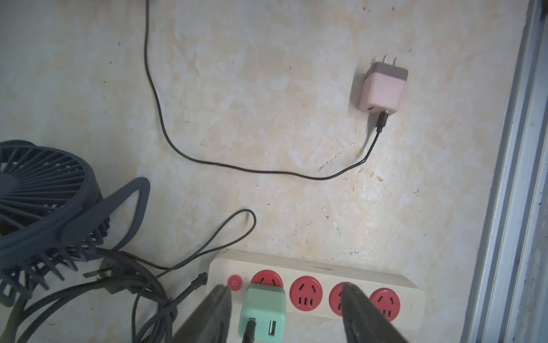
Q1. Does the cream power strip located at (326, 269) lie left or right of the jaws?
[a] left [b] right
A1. b

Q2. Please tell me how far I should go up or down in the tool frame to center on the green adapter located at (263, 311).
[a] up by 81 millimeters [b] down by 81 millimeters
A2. b

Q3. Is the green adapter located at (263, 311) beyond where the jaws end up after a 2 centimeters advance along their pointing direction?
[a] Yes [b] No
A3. a

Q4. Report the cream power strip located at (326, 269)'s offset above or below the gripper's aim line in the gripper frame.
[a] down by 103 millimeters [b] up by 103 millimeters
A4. a

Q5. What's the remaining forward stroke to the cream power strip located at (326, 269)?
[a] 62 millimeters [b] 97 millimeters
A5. b

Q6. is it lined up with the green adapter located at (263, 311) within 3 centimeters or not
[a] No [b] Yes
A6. a

